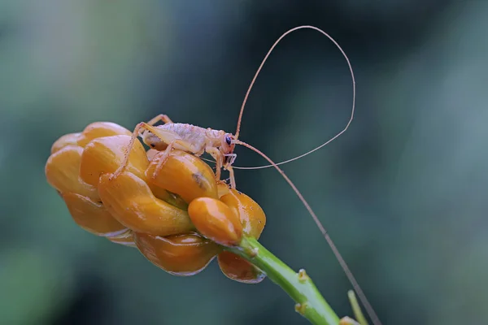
how big is the cluster of yellow buds lengthwise
No need to be exact.
=> 26 mm
What distance is the cluster of yellow buds from the camera at? No need to be exact.
=> 68 mm
